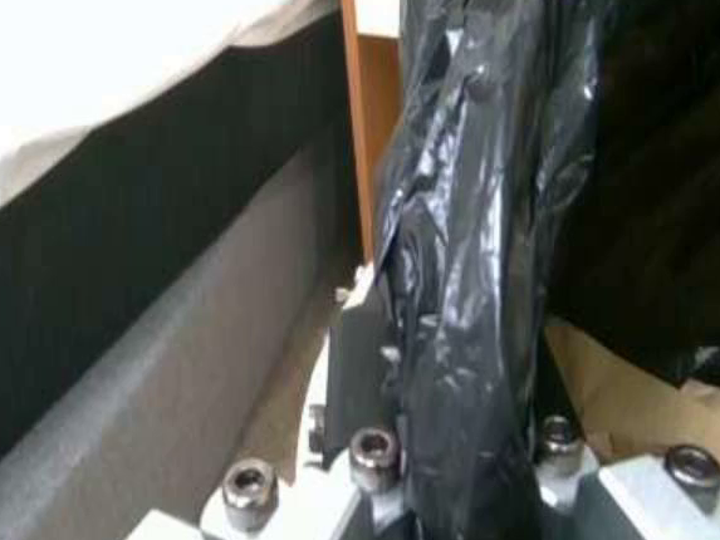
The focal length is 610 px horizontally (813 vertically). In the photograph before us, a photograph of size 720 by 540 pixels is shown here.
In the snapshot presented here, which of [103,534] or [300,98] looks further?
[300,98]

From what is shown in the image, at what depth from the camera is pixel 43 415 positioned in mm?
409

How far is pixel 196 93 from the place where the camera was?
0.45 meters

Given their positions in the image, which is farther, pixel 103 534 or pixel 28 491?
pixel 103 534

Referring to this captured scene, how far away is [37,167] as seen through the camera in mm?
331

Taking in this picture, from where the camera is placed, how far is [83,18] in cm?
33.6

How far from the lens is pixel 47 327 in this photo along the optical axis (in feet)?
1.28

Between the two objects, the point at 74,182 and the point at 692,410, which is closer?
the point at 692,410

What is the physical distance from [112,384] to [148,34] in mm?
191

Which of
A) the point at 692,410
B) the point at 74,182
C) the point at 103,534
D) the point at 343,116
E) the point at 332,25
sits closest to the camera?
the point at 692,410

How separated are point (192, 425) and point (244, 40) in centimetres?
25.2

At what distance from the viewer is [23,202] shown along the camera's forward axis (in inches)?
13.76

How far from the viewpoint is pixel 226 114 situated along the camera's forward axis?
0.49m

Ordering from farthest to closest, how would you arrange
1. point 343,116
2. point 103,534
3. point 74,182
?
point 343,116, point 103,534, point 74,182

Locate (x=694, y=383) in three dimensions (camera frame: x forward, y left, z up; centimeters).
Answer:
(25.7, -14.0, -3.6)

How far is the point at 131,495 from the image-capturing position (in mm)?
468

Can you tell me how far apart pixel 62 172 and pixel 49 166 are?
0.081 feet

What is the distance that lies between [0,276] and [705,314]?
0.36 m

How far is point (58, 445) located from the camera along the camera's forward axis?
0.41 meters

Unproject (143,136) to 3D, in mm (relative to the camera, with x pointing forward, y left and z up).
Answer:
(416, 148, 68)

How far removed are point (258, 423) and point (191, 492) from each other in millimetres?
102

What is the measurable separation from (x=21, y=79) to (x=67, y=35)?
32 mm

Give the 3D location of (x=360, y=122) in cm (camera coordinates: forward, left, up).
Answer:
(59.2, 0.0, 10.5)
